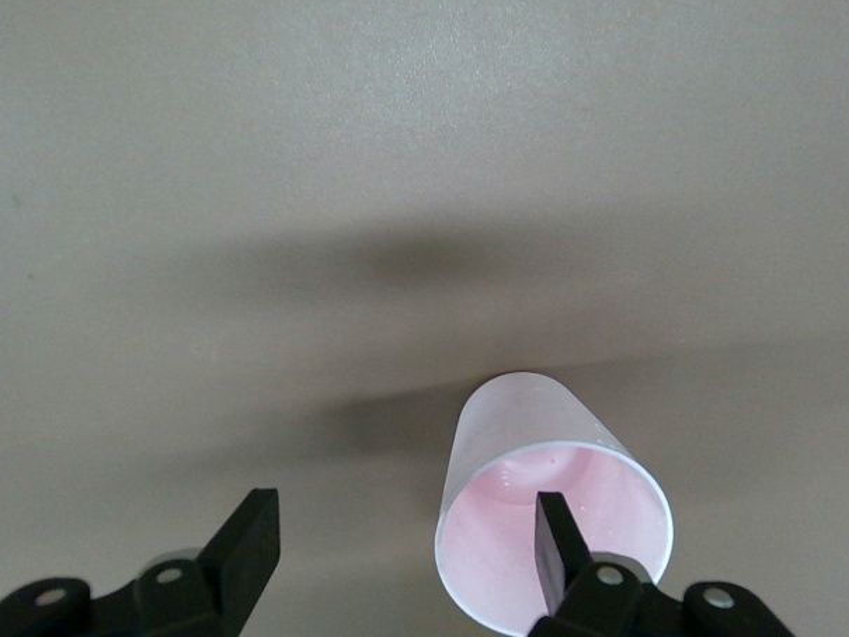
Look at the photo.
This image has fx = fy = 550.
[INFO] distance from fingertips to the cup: 43 mm
